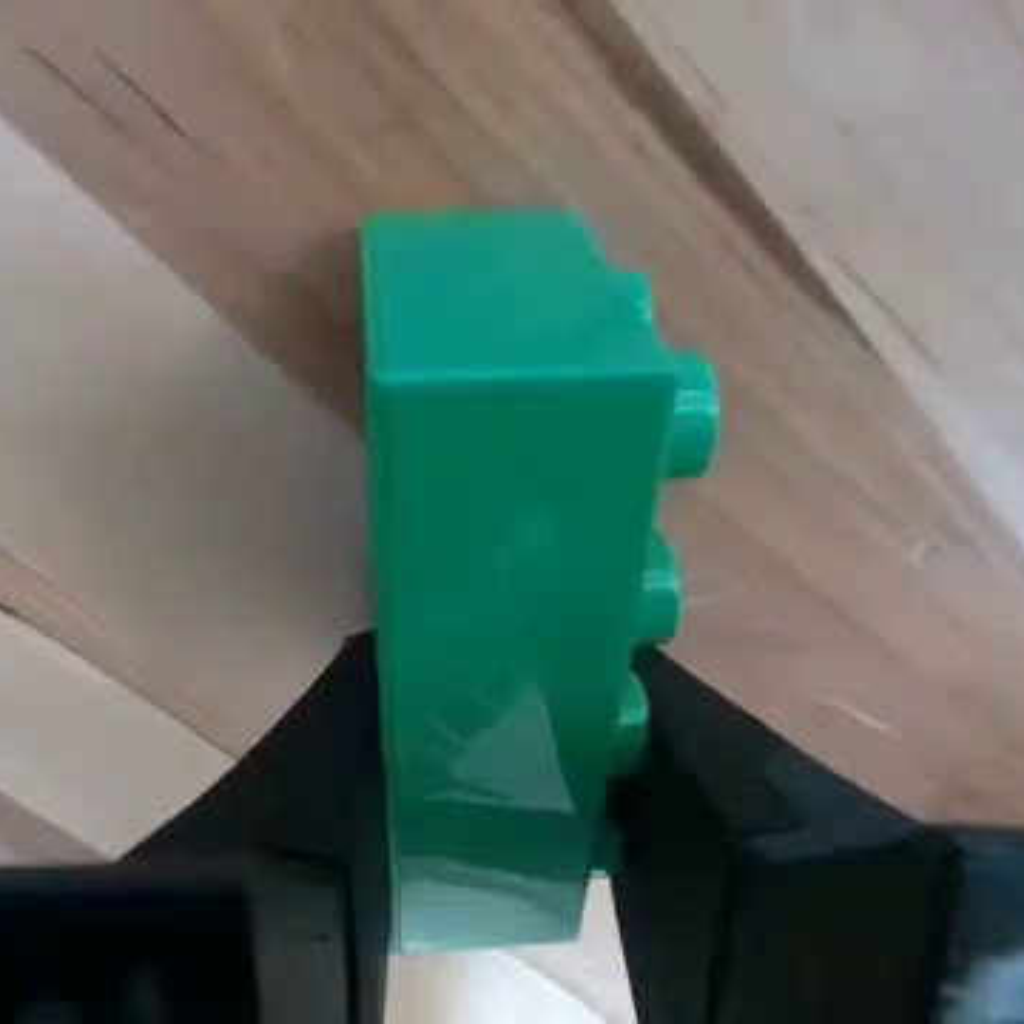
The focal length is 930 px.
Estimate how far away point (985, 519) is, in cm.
9.7
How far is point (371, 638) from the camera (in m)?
0.10
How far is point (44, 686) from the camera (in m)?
0.13
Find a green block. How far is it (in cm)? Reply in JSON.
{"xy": [539, 411], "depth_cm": 5.9}
